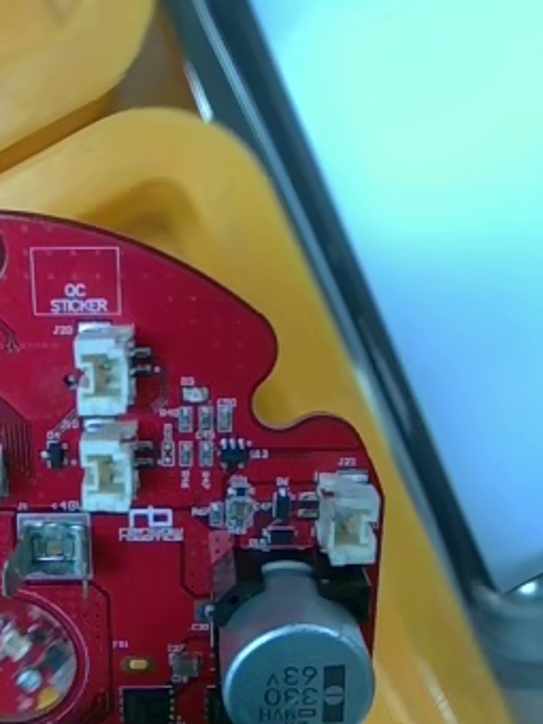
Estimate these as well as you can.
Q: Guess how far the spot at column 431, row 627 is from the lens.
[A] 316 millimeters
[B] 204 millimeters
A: [B]
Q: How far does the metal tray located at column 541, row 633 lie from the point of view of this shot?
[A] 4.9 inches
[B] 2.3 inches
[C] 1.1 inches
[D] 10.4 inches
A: [D]
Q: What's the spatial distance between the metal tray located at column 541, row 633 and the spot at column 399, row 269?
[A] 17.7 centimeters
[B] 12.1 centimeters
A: [B]
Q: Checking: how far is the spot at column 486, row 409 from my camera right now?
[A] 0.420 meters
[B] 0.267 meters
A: [B]
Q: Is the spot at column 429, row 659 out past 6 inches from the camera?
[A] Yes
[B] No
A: [A]
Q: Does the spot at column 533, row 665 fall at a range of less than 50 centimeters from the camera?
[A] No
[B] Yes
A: [B]
